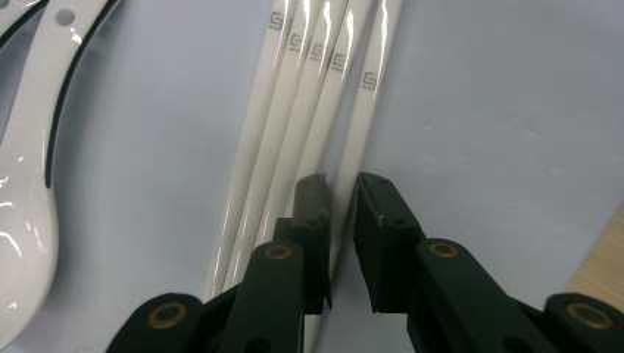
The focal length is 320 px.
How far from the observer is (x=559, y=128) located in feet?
0.333

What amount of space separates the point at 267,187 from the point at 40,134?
0.074 m

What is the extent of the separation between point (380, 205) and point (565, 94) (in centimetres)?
7.6

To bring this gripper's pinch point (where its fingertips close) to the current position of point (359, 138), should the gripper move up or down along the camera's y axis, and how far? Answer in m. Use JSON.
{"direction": "up", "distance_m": 0.021}

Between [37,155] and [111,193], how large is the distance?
2.4 centimetres

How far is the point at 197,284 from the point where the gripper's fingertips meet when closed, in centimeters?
5.9

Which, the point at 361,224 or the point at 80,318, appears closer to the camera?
the point at 361,224

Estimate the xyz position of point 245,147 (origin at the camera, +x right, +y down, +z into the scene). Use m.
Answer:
(-0.021, -0.010, 0.104)

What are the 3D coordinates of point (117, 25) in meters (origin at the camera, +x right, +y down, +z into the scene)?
(-0.066, -0.052, 0.108)

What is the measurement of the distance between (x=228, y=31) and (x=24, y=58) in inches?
2.72

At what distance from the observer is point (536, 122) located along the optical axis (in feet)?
0.334

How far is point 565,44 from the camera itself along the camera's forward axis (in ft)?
0.324

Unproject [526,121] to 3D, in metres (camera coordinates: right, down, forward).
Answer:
(0.069, -0.018, 0.102)

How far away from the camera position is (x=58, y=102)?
0.328ft

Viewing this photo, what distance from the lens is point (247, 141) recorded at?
0.104 metres

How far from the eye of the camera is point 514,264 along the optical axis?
0.108m

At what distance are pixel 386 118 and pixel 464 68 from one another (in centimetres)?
2.9

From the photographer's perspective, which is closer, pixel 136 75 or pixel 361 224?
pixel 361 224

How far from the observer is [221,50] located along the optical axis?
106 millimetres

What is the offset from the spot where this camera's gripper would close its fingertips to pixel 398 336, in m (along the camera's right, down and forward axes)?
(0.022, 0.049, 0.002)

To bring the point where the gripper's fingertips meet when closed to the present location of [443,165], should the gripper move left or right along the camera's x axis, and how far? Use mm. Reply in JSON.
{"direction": "right", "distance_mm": 35}

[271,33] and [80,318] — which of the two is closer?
[271,33]

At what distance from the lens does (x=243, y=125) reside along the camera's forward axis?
103mm

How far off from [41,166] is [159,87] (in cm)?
4.6

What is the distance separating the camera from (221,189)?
111 millimetres
